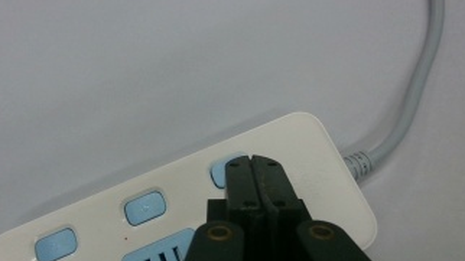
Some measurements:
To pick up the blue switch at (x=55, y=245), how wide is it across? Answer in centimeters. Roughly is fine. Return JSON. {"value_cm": 1}
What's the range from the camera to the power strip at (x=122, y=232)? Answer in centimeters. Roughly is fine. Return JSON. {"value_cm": 14}
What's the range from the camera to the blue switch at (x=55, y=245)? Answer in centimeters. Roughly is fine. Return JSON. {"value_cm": 14}
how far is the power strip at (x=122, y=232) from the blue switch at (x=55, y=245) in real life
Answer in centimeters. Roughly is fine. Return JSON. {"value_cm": 3}
